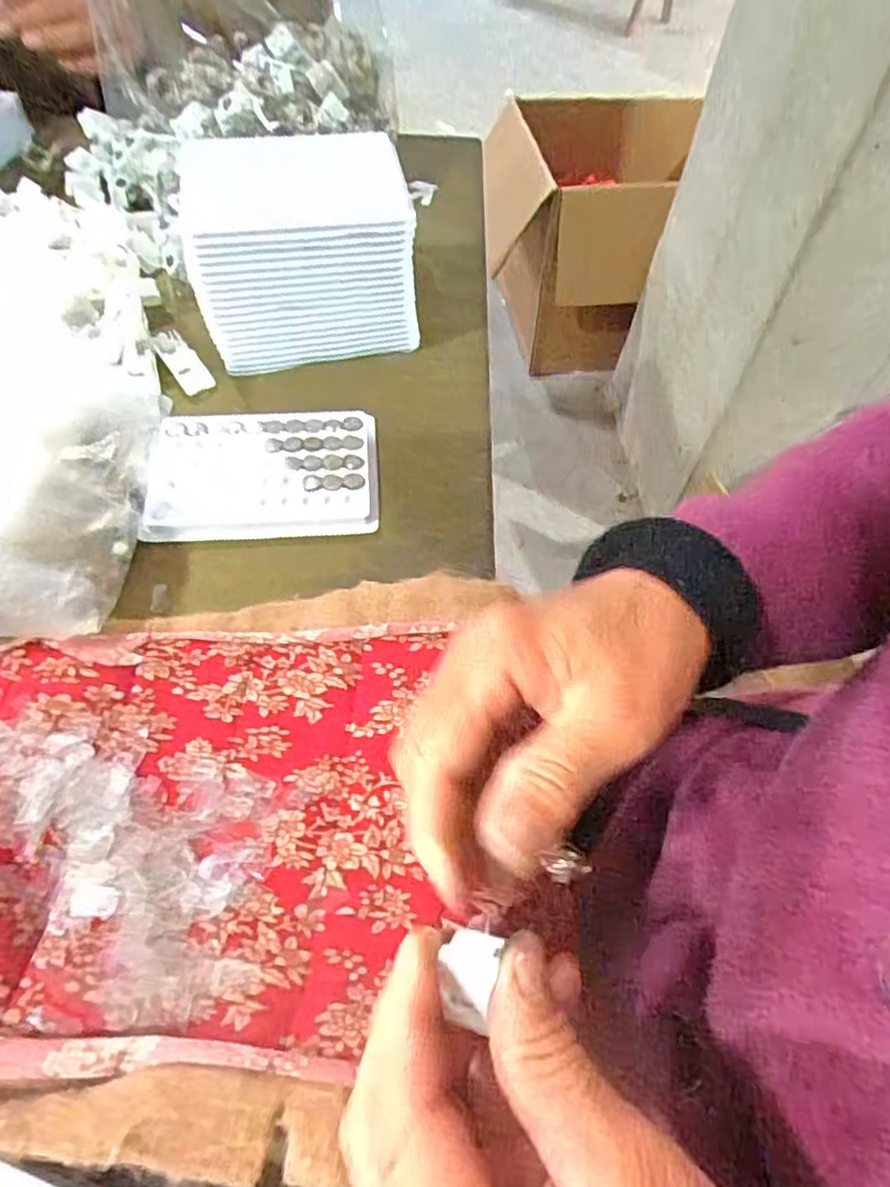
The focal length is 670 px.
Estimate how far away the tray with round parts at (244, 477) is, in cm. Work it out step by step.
Opposite edges: (147, 480), (377, 473)
Physical size ≈ 13.3 cm
Size in pixels = sqrt((377 - 147)^2 + (480 - 473)^2) = 230 px
Depth = focal length * physical size / size in pixels = 670 * 13.3 / 230 = 38.7 cm
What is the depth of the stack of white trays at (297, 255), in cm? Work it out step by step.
Opposite edges: (297, 135), (297, 367)
Physical size ≈ 14.5 cm
Size in pixels = 367 - 135 = 232 px
Depth = focal length * physical size / size in pixels = 670 * 14.5 / 232 = 41.9 cm
